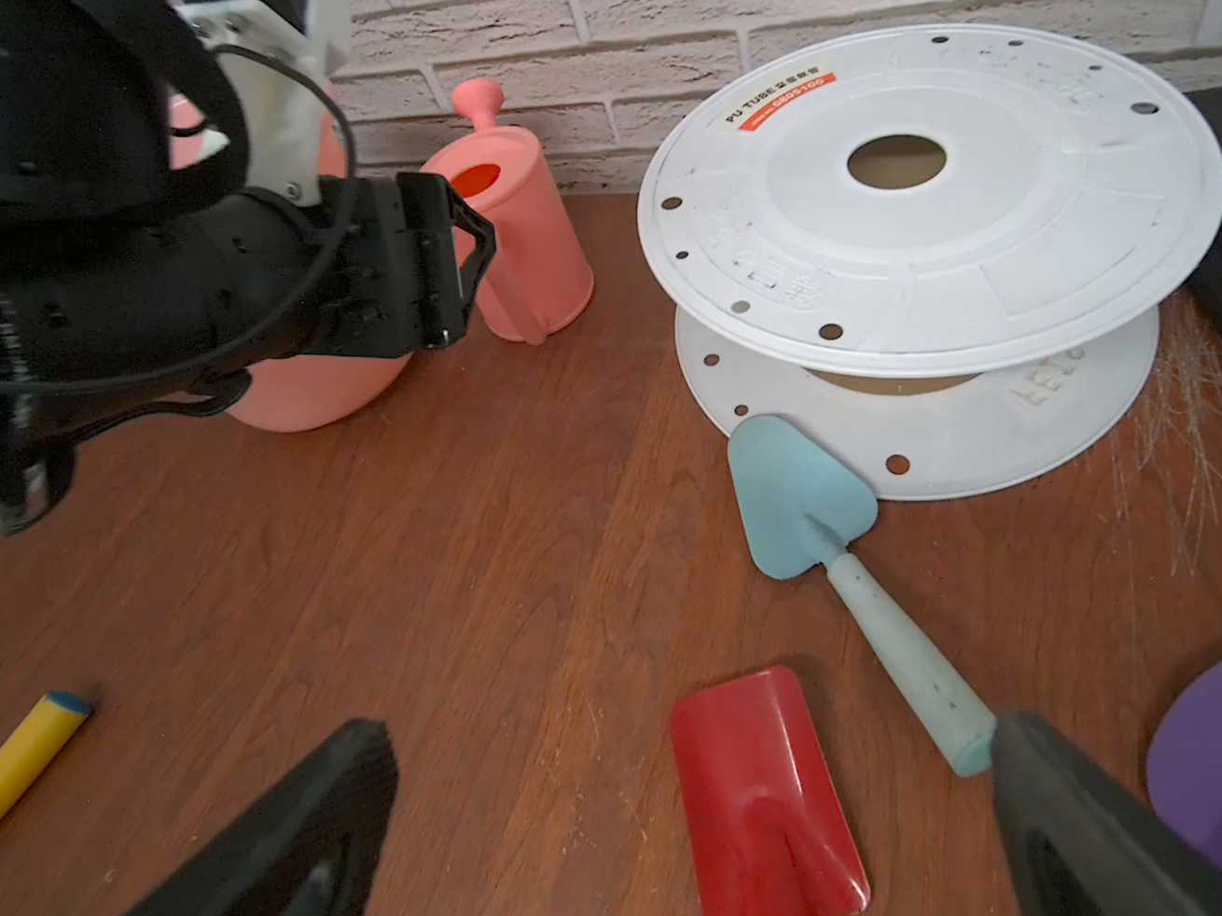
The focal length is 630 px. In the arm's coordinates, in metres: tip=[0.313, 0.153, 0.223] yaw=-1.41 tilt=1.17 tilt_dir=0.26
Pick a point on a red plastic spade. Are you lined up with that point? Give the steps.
Red plastic spade: pixel (783, 877)
Going straight down, the gripper lands at: (819, 884)
Offset right in the picture: about -0.015 m
Offset up in the picture: about 0.001 m
Picture right, in the arm's axes = (cos(yaw), sin(yaw)) = (cos(-1.41), sin(-1.41)) = (0.160, -0.987)
Picture up, in the arm's axes = (-sin(yaw), cos(yaw)) = (0.987, 0.160)
Move = offset right * picture right + offset up * picture up = -0.015 * (0.160, -0.987) + 0.001 * (0.987, 0.160) = (-0.001, 0.015) m
Target = tip + move = (0.313, 0.153) + (-0.001, 0.015) = (0.312, 0.168) m
Distance to move = sqrt((-0.001)^2 + 0.015^2) = 0.015 m
Lined up (within 0.02 m)? 0.015 < 0.02, so yes
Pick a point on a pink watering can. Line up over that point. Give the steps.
Pink watering can: pixel (534, 294)
Going straight down, the gripper lands at: (819, 884)
Offset right in the picture: about -0.167 m
Offset up in the picture: about 0.326 m
Picture right, in the arm's axes = (cos(yaw), sin(yaw)) = (cos(-1.41), sin(-1.41)) = (0.160, -0.987)
Picture up, in the arm's axes = (-sin(yaw), cos(yaw)) = (0.987, 0.160)
Move = offset right * picture right + offset up * picture up = -0.167 * (0.160, -0.987) + 0.326 * (0.987, 0.160) = (0.295, 0.217) m
Target = tip + move = (0.313, 0.153) + (0.295, 0.217) = (0.608, 0.370) m
Distance to move = sqrt(0.295^2 + 0.217^2) = 0.366 m
Already lined up (within 0.02 m)? 0.366 >= 0.02, so no
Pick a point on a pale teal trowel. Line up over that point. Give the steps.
Pale teal trowel: pixel (808, 507)
Going straight down, the gripper lands at: (819, 884)
Offset right in the picture: about 0.012 m
Offset up in the picture: about 0.155 m
Picture right, in the arm's axes = (cos(yaw), sin(yaw)) = (cos(-1.41), sin(-1.41)) = (0.160, -0.987)
Picture up, in the arm's axes = (-sin(yaw), cos(yaw)) = (0.987, 0.160)
Move = offset right * picture right + offset up * picture up = 0.012 * (0.160, -0.987) + 0.155 * (0.987, 0.160) = (0.155, 0.013) m
Target = tip + move = (0.313, 0.153) + (0.155, 0.013) = (0.468, 0.166) m
Distance to move = sqrt(0.155^2 + 0.013^2) = 0.156 m
Already lined up (within 0.02 m)? 0.156 >= 0.02, so no
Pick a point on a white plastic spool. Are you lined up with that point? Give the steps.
White plastic spool: pixel (1006, 270)
Going straight down, the gripper lands at: (819, 884)
Offset right in the picture: about 0.119 m
Offset up in the picture: about 0.209 m
Picture right, in the arm's axes = (cos(yaw), sin(yaw)) = (cos(-1.41), sin(-1.41)) = (0.160, -0.987)
Picture up, in the arm's axes = (-sin(yaw), cos(yaw)) = (0.987, 0.160)
Move = offset right * picture right + offset up * picture up = 0.119 * (0.160, -0.987) + 0.209 * (0.987, 0.160) = (0.225, -0.084) m
Target = tip + move = (0.313, 0.153) + (0.225, -0.084) = (0.538, 0.069) m
Distance to move = sqrt(0.225^2 + (-0.084)^2) = 0.240 m
Lined up (within 0.02 m)? 0.240 >= 0.02, so no
